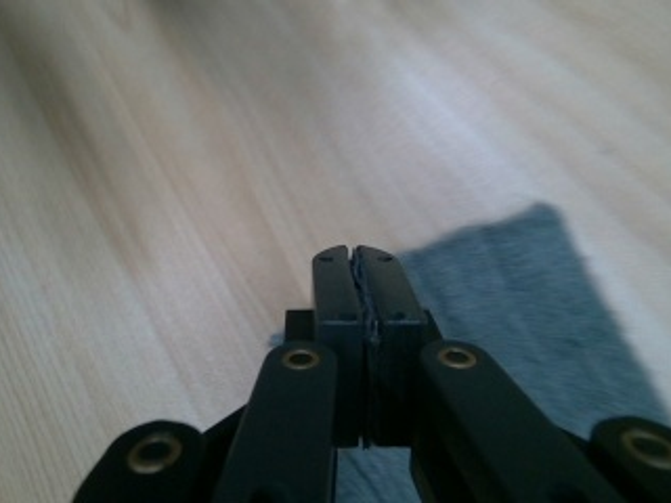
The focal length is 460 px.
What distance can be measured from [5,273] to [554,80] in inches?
7.59

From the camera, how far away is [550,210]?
143 millimetres

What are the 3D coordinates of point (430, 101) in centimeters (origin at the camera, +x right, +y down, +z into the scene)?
(3.2, -5.0, 15.3)

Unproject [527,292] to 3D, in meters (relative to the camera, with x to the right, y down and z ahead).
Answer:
(0.055, 0.012, 0.134)

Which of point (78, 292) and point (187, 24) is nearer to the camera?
point (78, 292)

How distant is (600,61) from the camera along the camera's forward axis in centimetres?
15.5

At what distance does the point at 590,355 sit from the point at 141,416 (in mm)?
132

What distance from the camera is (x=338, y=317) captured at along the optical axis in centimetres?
7.7

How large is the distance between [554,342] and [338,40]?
0.121m

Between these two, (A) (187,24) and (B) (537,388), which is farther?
(A) (187,24)

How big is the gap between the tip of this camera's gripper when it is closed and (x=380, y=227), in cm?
3.6

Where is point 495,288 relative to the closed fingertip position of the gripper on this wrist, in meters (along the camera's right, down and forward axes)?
(0.043, 0.004, 0.021)

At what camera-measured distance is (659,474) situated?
5.2cm

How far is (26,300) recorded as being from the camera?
143 millimetres

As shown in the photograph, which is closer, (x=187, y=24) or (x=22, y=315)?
(x=22, y=315)

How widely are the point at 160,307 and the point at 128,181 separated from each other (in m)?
0.045

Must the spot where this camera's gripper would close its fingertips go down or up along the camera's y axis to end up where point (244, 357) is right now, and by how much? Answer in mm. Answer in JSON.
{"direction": "down", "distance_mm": 25}

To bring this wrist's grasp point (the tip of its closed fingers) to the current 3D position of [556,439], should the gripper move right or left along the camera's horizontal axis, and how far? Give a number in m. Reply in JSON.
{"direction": "right", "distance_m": 0.023}

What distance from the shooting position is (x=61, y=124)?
15.6 cm

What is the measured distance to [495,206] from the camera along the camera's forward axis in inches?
5.68

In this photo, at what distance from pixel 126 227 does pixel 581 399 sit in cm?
14.7

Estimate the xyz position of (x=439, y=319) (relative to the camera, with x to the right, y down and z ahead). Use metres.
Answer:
(0.030, 0.020, 0.134)

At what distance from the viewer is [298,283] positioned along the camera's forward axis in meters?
0.141

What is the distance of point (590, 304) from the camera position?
13.7 centimetres

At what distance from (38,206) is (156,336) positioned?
2.47 inches
